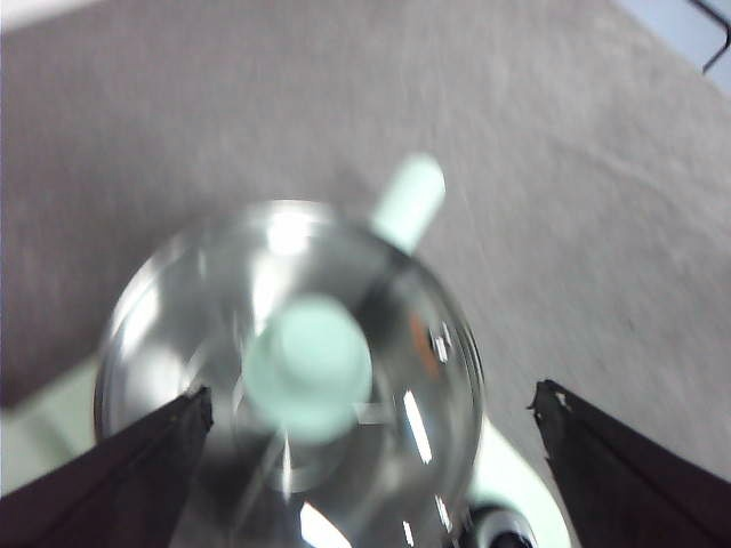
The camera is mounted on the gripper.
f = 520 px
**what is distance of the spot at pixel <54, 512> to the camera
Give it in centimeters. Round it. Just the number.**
7

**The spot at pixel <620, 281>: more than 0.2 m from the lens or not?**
yes

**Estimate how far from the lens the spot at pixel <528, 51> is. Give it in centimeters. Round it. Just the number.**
58

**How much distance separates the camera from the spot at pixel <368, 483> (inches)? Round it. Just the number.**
9

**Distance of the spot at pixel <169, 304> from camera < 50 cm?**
yes

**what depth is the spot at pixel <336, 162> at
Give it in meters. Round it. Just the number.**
0.45

